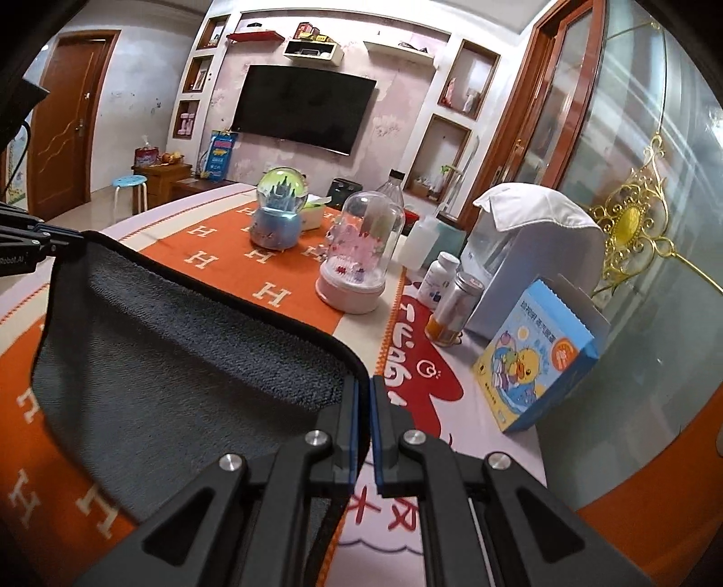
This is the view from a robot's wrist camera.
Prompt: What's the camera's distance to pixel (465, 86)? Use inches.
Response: Roughly 54.1 inches.

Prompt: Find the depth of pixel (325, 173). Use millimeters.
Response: Roughly 1970 millimeters.

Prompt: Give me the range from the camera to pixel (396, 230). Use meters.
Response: Roughly 0.371 meters.

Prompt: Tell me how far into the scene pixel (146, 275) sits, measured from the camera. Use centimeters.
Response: Roughly 15.5 centimeters.

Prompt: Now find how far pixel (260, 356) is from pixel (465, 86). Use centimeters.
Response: Roughly 217.2 centimeters.

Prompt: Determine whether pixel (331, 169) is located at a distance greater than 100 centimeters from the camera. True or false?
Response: True.

